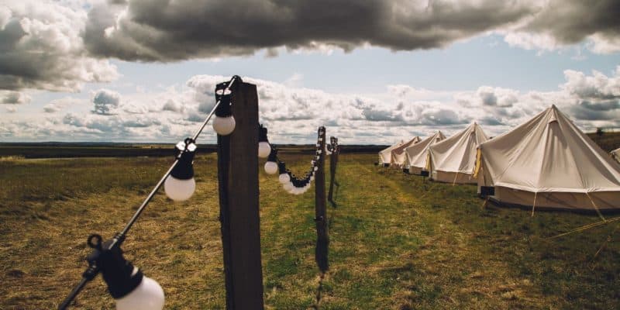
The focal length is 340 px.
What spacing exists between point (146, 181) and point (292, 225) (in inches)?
393

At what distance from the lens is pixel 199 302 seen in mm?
5074

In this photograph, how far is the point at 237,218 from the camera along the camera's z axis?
2.74 meters

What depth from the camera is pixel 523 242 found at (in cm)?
764

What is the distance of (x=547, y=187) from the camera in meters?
11.1

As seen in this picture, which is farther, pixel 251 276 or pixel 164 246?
pixel 164 246

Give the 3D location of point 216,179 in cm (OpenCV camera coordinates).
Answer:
(-554, 145, 1992)

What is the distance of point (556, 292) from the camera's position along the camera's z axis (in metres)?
5.22

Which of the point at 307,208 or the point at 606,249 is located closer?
the point at 606,249

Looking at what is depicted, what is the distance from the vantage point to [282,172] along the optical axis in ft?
17.9

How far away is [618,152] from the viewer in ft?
57.3

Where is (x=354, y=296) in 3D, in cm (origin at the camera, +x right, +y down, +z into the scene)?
(69, 220, 521)

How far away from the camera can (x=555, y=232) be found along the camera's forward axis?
332 inches

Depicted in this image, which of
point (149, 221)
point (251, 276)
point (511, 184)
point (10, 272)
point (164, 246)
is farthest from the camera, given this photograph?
point (511, 184)

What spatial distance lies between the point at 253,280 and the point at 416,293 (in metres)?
3.35

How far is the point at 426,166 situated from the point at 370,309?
16.7 metres

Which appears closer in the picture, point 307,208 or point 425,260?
point 425,260

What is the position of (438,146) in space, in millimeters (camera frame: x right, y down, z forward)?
(7510, -522, 19656)

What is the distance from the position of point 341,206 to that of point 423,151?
1320 centimetres

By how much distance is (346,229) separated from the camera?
29.3 feet

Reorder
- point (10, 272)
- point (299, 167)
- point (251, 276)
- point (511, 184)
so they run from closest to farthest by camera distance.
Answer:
point (251, 276) < point (10, 272) < point (511, 184) < point (299, 167)

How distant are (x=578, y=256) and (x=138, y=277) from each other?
8.14 metres

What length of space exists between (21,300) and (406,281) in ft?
20.1
